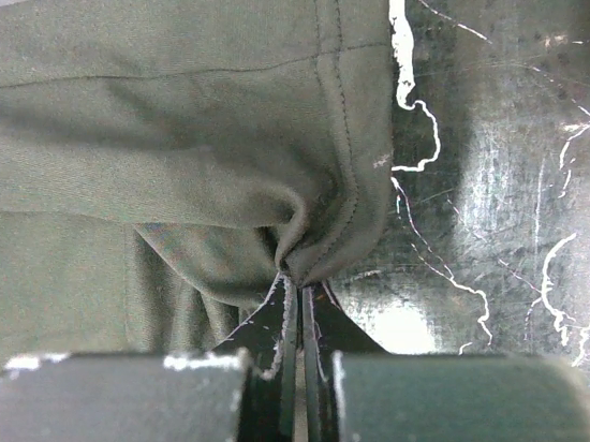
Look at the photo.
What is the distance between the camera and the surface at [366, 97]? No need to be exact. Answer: Along the camera's viewing axis, the surface at [366, 97] is 129 mm out.
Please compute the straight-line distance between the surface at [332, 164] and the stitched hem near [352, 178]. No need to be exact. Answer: Between the surface at [332, 164] and the stitched hem near [352, 178], the distance is 8 mm.
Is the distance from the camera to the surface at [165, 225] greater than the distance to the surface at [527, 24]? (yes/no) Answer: Yes.
